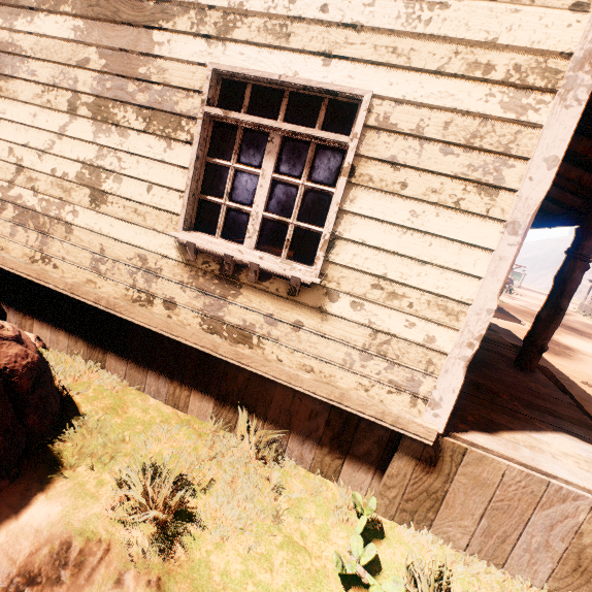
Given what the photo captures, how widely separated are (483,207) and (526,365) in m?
3.90

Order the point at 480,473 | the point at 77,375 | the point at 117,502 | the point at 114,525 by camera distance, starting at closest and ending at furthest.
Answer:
the point at 114,525 → the point at 117,502 → the point at 480,473 → the point at 77,375

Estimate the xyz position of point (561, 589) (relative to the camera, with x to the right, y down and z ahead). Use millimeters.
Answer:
(2129, 2351, 2690)

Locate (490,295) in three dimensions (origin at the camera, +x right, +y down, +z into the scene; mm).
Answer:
(1441, -5, 2461)

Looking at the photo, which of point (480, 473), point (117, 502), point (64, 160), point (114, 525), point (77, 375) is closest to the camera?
point (114, 525)

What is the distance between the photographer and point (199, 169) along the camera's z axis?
3.00 metres

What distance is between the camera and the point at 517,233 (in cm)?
235

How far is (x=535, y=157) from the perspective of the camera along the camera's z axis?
2235mm

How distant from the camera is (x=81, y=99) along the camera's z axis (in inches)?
126

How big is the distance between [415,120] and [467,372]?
326 cm

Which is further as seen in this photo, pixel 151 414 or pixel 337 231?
pixel 151 414

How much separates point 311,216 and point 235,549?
2654mm

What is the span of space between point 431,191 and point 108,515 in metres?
3.32

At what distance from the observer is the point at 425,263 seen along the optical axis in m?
2.58

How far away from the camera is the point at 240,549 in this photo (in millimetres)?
2419

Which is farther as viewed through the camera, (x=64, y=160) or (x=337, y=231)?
(x=64, y=160)

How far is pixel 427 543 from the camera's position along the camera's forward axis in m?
2.88

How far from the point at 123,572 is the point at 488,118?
12.6ft

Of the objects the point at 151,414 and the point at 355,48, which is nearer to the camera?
the point at 355,48

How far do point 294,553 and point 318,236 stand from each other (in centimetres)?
250

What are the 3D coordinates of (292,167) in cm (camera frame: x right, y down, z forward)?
(-14, -492, 1258)

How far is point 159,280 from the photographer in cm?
330

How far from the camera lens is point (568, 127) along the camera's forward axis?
7.13 ft
